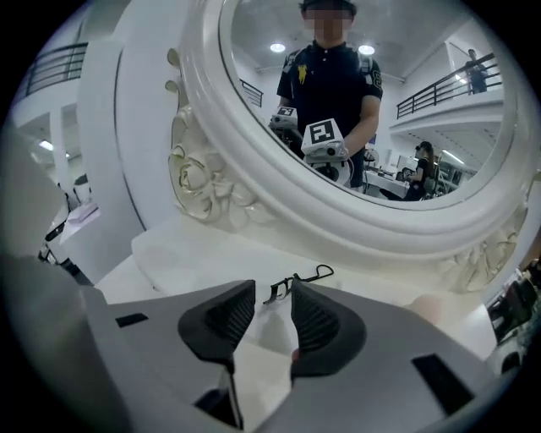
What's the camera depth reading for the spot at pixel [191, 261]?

About 0.159 m.

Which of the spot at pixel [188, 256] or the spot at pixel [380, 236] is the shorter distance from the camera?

The closer one is the spot at pixel [380, 236].

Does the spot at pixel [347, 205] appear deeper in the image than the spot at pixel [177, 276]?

No.

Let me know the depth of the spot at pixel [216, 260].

Somewhere near 0.168 m.

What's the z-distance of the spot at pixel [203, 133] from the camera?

I'd say 0.144 m.

